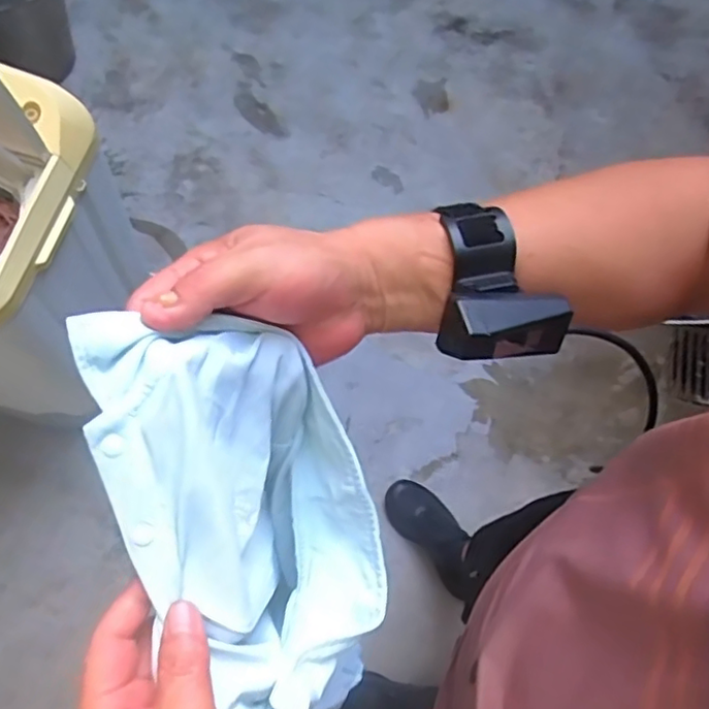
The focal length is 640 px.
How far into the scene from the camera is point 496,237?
1.176ft

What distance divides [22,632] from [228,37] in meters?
1.513

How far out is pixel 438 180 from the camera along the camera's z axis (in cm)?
167.8

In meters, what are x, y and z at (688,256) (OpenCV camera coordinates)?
(0.181, -0.053, 0.366)

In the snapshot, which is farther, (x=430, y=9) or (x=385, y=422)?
(x=430, y=9)

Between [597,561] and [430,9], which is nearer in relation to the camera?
[597,561]

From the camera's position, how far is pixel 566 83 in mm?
1778

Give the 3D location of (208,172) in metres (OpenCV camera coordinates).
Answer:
(-0.365, -0.452, 1.577)

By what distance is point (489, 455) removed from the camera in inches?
57.85

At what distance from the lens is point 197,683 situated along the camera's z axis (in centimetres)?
27.5

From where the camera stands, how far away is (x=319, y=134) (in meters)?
1.643

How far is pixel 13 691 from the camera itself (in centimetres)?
121.3

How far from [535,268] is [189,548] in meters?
0.240

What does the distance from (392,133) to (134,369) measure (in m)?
1.513

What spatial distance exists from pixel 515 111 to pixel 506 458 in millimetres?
931

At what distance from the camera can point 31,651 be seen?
48.76 inches

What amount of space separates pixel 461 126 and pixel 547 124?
0.759 feet

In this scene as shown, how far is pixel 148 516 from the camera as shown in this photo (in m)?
0.294

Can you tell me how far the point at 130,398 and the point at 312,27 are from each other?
161.7 centimetres

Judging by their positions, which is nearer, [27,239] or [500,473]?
[27,239]

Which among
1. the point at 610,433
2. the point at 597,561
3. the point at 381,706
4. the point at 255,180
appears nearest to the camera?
the point at 597,561

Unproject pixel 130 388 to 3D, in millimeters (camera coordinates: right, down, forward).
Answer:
(-106, 16, 292)

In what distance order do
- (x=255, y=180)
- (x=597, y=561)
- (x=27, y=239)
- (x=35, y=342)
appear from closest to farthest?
1. (x=597, y=561)
2. (x=27, y=239)
3. (x=35, y=342)
4. (x=255, y=180)
